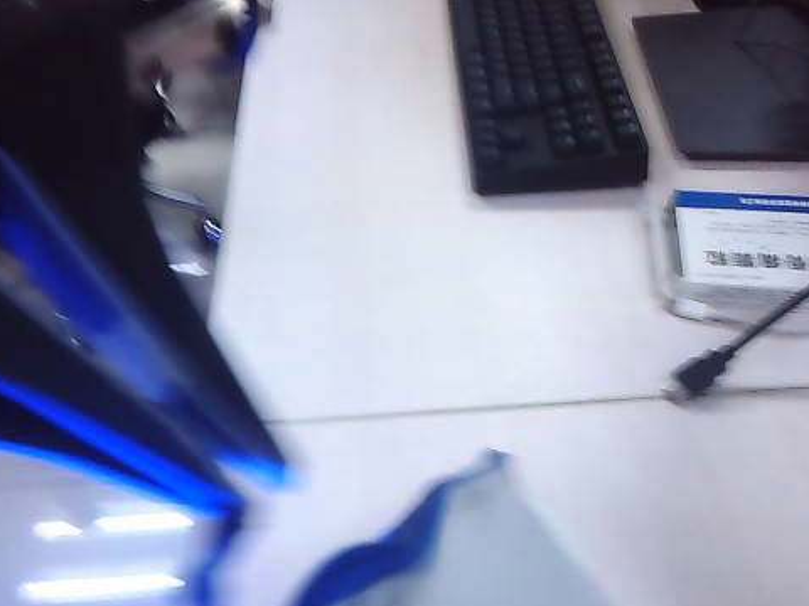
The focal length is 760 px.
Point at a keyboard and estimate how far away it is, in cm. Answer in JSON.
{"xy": [551, 123], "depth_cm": 61.1}
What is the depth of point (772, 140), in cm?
62.5
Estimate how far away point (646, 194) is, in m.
0.603
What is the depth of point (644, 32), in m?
0.741
